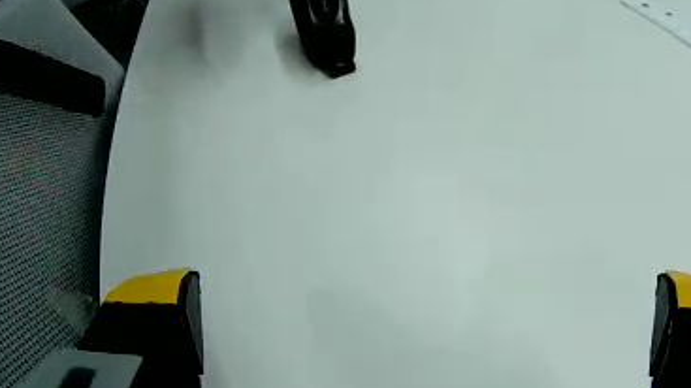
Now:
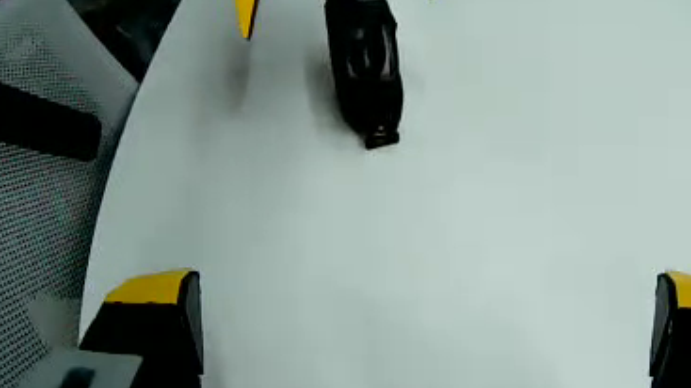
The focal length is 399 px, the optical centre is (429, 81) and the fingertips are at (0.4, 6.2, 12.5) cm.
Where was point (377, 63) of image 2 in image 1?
[333, 9]
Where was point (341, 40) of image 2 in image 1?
out of view
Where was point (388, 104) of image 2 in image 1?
[344, 41]
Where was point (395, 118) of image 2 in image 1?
[351, 52]
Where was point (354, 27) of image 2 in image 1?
out of view
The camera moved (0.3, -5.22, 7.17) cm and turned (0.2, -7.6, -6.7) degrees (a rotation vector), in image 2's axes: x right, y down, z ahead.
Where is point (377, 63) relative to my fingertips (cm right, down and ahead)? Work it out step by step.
Match in image 1: (333, 9)
Lens distortion: small
With the camera's turn undone = (333, 9) rotated by (-0.2, 7.6, 6.7) degrees = (396, 5)
Shift in y = 5 - 63 = -58 px
Pixels from centre = 5 - 81 = -76 px
Depth = (focal length * move down - pixels from centre * move ahead) / shift = (399 * (-5.22) - (-76) * 7.17) / (-58) = (-2082.78 - (-544.92)) / (-58) = -1537.86 / (-58) = 26.5 cm
Right of the camera = (x - centre x) * depth / focal length = (377 - 429) * 26.5 / 399 = -3.5 cm
Down from the camera = (y - centre y) * depth / focal length = (63 - 81) * 26.5 / 399 = -1.2 cm
Offset = (right, down, depth) - fingertips = (-3.5, -1.2, 26.5) - (0.4, 6.2, 12.5) = (-3.9, -7.4, 14.0) cm
Between the fingers? no
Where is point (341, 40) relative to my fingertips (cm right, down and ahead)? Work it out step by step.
Match in image 1: out of view, so can't triangulate
Depth ≈ 25.7 cm
Right of the camera = (x - centre x) * depth / focal length = (341 - 429) * 25.7 / 399 = -5.7 cm
Down from the camera = (y - centre y) * depth / focal length = (40 - 81) * 25.7 / 399 = -2.6 cm
Offset = (right, down, depth) - fingertips = (-5.7, -2.6, 25.7) - (0.4, 6.2, 12.5) = (-6.1, -8.8, 13.2) cm
Between the fingers? no
